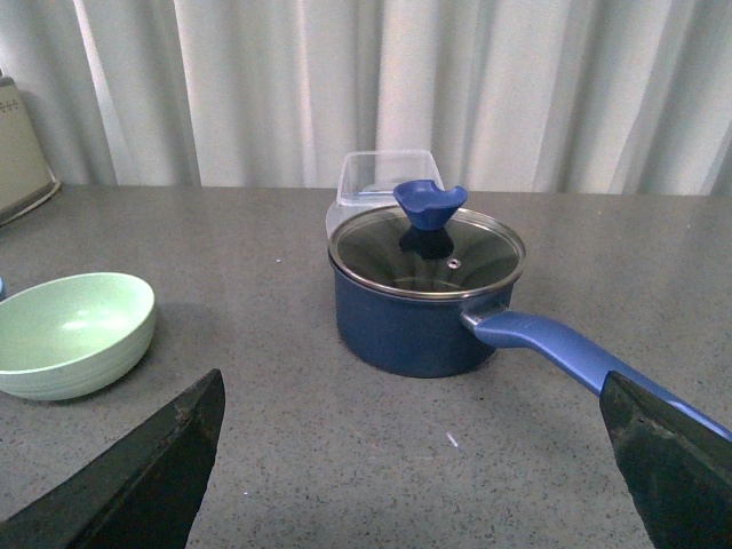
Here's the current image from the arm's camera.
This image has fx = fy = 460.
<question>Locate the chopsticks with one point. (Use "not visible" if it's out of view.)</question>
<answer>not visible</answer>
<question>At which pixel can you see a green bowl, and how far away, in inches? (Use "not visible" if it's out of view.)</question>
<answer><73, 333>, 16 inches</answer>
<question>Find a long blue handle and give the pixel. (Use "not visible" if it's out of view.)</question>
<answer><589, 371></answer>
